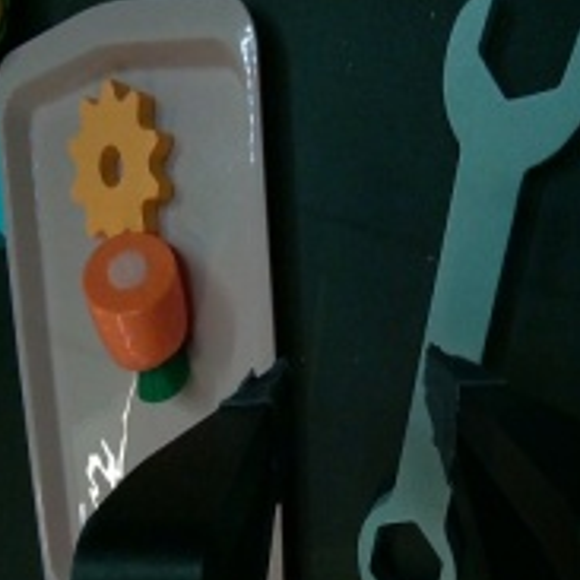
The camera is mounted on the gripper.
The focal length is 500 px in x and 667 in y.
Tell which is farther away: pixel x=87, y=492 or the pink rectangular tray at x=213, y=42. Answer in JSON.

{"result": "pixel x=87, y=492"}

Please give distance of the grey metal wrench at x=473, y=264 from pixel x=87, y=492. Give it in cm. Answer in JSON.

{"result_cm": 19.9}

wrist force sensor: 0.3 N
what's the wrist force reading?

0.3 N

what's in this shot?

A wrist camera view of a gripper over a dark surface, with a wrench on the right and a pale tray on the left holding a toy gear and a toy carrot-like piece.

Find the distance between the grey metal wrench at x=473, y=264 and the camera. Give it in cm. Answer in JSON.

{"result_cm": 14.0}

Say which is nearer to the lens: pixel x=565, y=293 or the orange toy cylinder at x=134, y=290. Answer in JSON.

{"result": "pixel x=565, y=293"}

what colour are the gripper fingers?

The gripper fingers are black.

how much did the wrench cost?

Can't tell from a photo.

